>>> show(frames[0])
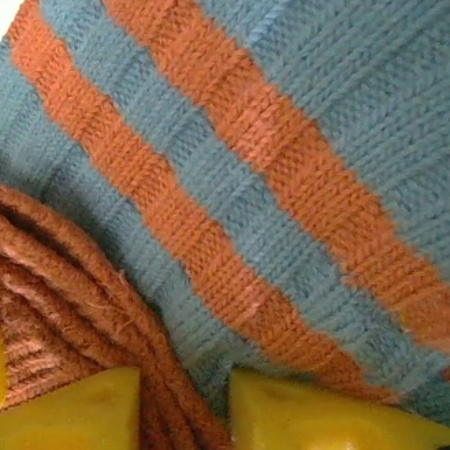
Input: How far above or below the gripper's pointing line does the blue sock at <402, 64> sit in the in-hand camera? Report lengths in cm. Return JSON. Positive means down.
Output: {"down_cm": -5.9}
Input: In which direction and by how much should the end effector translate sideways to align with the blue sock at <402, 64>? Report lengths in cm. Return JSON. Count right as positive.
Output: {"right_cm": 2.3}
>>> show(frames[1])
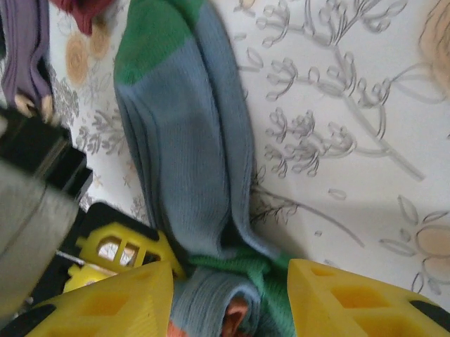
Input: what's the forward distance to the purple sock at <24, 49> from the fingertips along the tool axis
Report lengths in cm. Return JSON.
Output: {"result_cm": 22.1}
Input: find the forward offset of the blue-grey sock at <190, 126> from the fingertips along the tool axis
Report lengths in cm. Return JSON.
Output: {"result_cm": 6.6}
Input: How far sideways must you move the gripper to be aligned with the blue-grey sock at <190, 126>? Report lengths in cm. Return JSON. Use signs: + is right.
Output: {"right_cm": -1.9}
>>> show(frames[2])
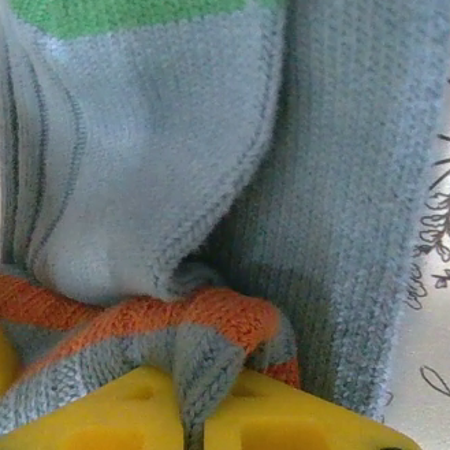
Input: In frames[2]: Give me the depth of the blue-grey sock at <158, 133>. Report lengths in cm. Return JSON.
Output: {"result_cm": 8.9}
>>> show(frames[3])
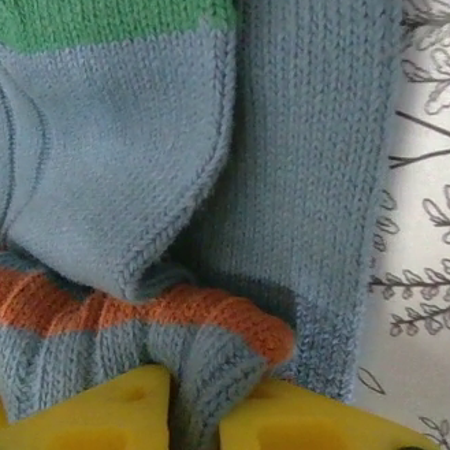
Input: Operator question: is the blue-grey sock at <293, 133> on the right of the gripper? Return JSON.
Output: {"result": true}
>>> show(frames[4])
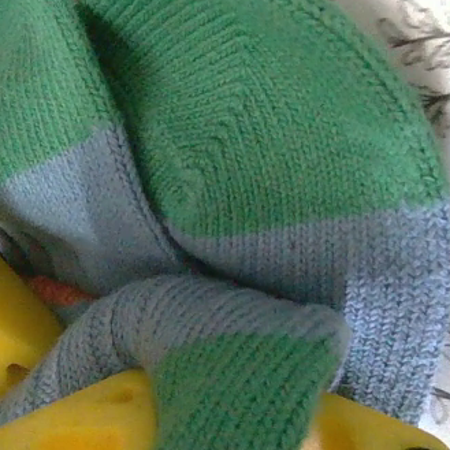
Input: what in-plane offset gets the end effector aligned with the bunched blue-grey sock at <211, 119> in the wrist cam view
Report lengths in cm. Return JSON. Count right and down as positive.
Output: {"right_cm": 0.3, "down_cm": -4.6}
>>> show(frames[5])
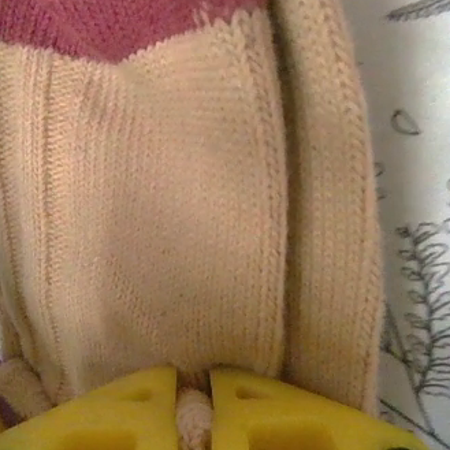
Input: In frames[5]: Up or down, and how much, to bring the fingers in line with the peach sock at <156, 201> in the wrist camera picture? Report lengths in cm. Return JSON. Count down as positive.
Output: {"down_cm": -3.1}
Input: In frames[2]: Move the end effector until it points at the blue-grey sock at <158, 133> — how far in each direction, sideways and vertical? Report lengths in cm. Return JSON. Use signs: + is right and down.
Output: {"right_cm": -0.6, "down_cm": -4.2}
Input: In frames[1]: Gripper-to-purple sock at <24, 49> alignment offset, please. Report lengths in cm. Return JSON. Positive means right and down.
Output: {"right_cm": -19.6, "down_cm": -6.5}
